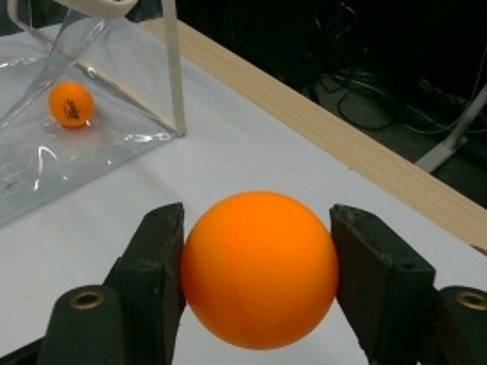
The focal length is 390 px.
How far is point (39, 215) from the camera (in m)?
0.29
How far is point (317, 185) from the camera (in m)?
0.36
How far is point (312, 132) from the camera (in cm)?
45.0
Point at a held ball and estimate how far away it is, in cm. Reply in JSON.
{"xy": [71, 105], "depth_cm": 34.3}
